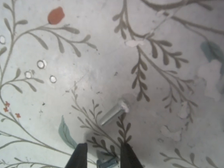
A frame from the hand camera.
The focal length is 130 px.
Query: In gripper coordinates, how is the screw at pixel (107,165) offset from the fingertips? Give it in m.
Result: Move the gripper 0.003 meters right, 0.014 meters down and 0.000 meters back.
